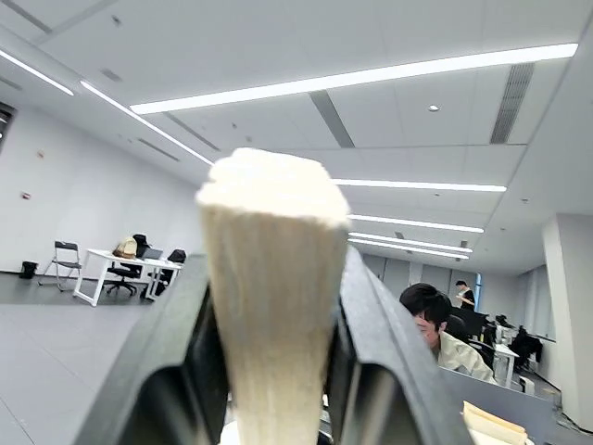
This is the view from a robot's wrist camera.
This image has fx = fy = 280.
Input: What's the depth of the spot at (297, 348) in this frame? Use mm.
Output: 63 millimeters or so.
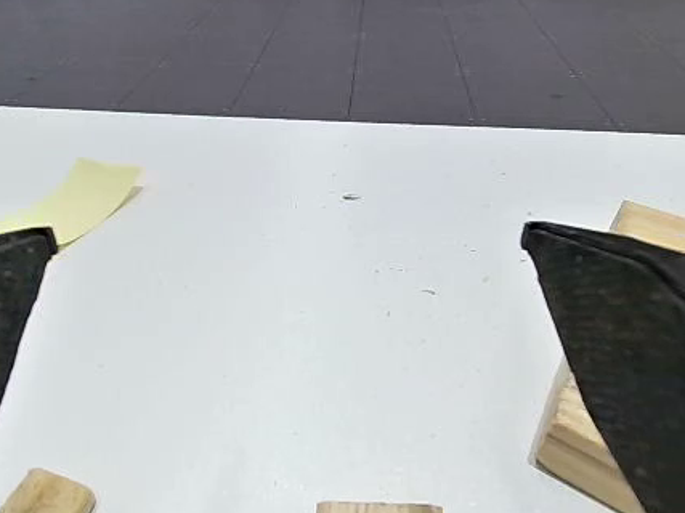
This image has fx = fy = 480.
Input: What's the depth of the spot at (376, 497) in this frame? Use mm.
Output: 169 millimeters or so.
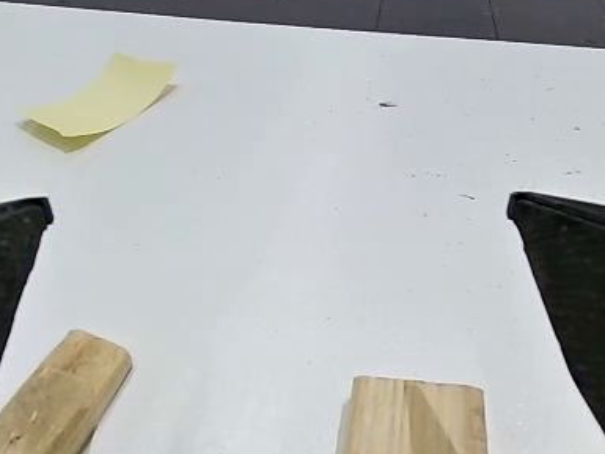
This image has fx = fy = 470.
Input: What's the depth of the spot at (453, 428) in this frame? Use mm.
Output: 139 millimeters or so.
